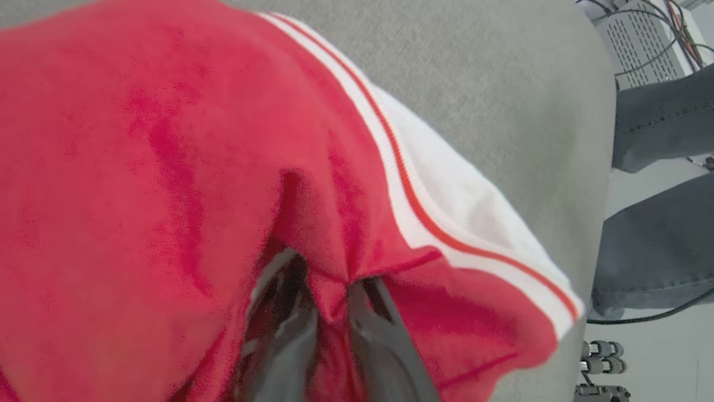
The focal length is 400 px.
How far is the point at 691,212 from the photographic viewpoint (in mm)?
534

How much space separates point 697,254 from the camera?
0.511 meters

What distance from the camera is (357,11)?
23.4cm

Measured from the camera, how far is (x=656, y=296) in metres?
0.556

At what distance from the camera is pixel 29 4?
15.5 centimetres
